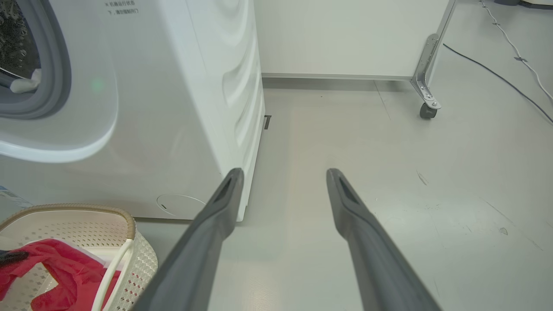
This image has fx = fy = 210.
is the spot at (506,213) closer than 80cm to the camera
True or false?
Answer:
True
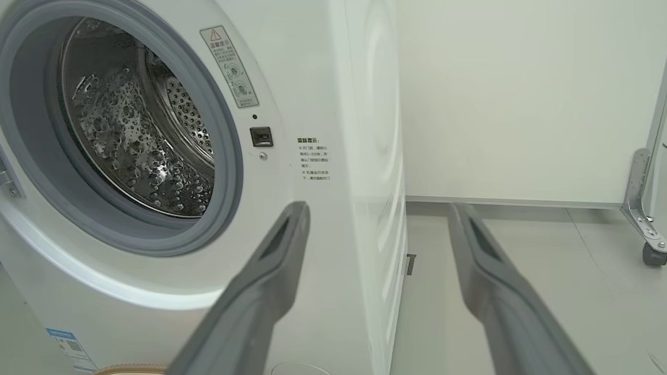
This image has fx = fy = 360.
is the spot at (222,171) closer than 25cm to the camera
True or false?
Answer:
False
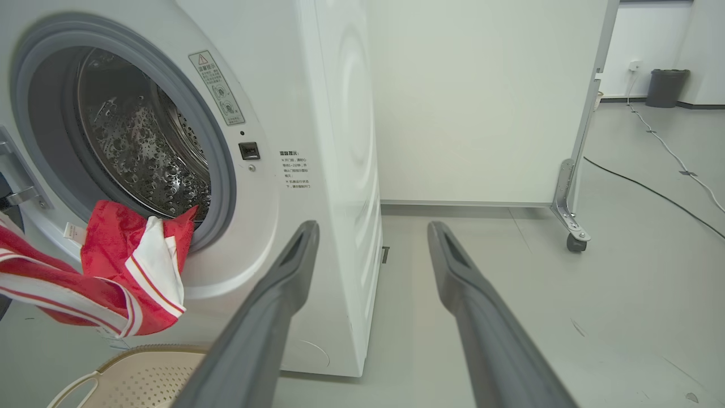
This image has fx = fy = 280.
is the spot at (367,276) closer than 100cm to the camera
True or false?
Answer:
True
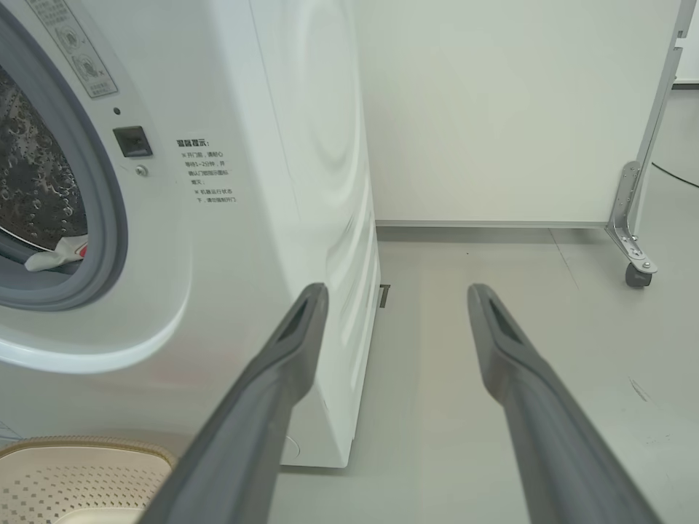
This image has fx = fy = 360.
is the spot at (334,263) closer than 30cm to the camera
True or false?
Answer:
False
